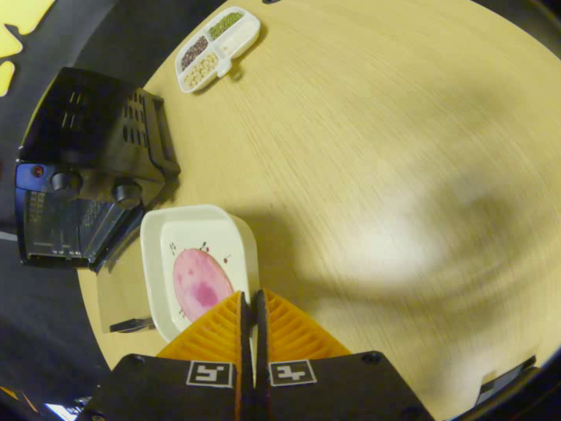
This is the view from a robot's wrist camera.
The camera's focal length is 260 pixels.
Operator: The open oven @ (90, 159) is how far from the camera (cm)?
Robot: 19.3 cm
Operator: How far away does the surface at (209, 215) sit from the point where this was shot (cm)?
Robot: 17.6 cm
Operator: Kindly provide the distance between the open oven @ (90, 159) and the white square plate @ (153, 245). I need it in cm.
Robot: 12.1 cm
Operator: Which of these two is further from the camera: the white square plate @ (153, 245), the surface at (411, 70)?
Robot: the white square plate @ (153, 245)
Operator: Check which of the surface at (401, 269) and the surface at (143, 157) is farther from the camera.
Robot: the surface at (143, 157)
Operator: Which one is closer up, the surface at (339, 324) or the divided snack tray @ (218, 48)?
Robot: the surface at (339, 324)
Operator: depth from camera for the surface at (63, 247)
I need it in cm.
Robot: 35.8 cm
Operator: The surface at (282, 146): less than 10 cm from camera? Answer yes or no.
Robot: no
